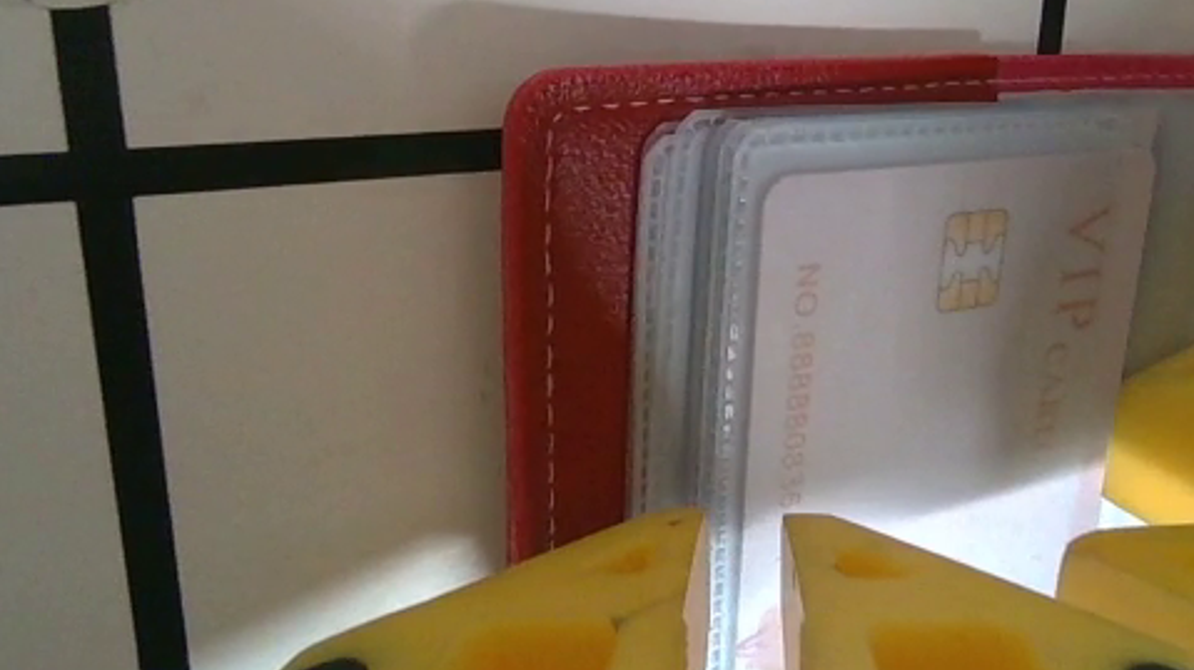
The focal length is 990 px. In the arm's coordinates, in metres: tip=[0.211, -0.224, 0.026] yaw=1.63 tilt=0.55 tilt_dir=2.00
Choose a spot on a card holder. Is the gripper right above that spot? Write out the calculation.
Card holder: at (577, 130)
Where the gripper would land: (710, 521)
Gap right in the picture ≈ -0.011 m
Gap up in the picture ≈ 0.041 m
Picture right, in the arm's axes = (cos(yaw), sin(yaw)) = (cos(1.63), sin(1.63)) = (-0.059, 0.998)
Picture up, in the arm's axes = (-sin(yaw), cos(yaw)) = (-0.998, -0.059)
Move = gap right × picture right + gap up × picture up = -0.011 × (-0.059, 0.998) + 0.041 × (-0.998, -0.059) = (-0.040, -0.013) m
Goal = tip + move = (0.211, -0.224) + (-0.040, -0.013) = (0.171, -0.237) m
Length of the move = √((-0.040)² + (-0.013)²) = 0.042 m
Lined up (within 0.02 m)? 0.042 ≥ 0.02, so no
